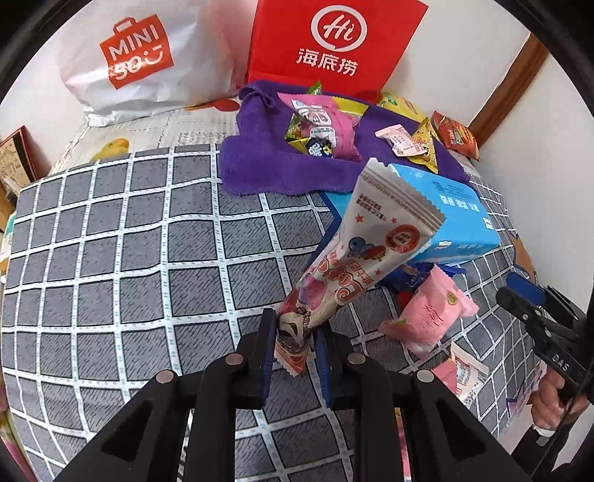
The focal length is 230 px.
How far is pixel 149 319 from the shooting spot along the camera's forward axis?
0.411 feet

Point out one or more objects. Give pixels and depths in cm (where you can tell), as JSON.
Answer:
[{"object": "red paper bag", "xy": [334, 41]}, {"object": "grey checked bedspread", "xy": [123, 260], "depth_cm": 13.7}, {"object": "long snack wrapper", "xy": [368, 237], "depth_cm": 7.9}, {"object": "white Miniso bag", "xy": [149, 59]}]

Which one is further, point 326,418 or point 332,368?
point 326,418

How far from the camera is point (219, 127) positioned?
239mm

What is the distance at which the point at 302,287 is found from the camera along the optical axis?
107 mm

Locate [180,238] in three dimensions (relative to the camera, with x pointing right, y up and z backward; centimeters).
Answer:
(-8.3, 1.4, -15.5)

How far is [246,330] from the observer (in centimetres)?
14.0

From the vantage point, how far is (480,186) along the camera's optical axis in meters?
0.36

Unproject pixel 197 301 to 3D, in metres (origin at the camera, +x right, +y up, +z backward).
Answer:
(-0.063, -0.029, -0.140)

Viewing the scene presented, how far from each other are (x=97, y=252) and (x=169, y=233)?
0.07m

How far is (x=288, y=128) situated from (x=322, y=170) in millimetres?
96

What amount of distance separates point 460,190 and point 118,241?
334 millimetres

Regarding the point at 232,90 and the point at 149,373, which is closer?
the point at 149,373

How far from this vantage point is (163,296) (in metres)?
0.13

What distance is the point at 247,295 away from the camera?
15.2 centimetres

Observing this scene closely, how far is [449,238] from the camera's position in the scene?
15.3cm

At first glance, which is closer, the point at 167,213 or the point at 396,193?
the point at 396,193

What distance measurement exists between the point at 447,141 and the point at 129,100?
0.66 m
